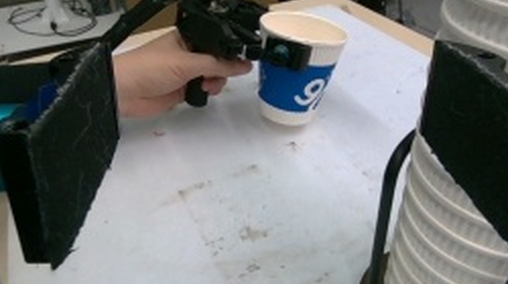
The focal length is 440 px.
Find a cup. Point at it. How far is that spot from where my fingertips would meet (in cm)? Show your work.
Where the fingertips would meet: at (270, 118), depth: about 11.2 cm
Cup: at (297, 72), depth: about 38.8 cm
Ahead = object depth - fingertip depth = 38.8 - 11.2 = 27.6 cm
Right of the fingertips: about 4.6 cm
Down from the fingertips: about -2.5 cm
Distance = sqrt(ahead^2 + right^2 + down^2) = sqrt(27.6^2 + 4.6^2 + (-2.5)^2) = 28.1 cm
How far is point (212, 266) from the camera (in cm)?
31.6
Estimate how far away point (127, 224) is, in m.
0.356
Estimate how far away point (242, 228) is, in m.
0.347
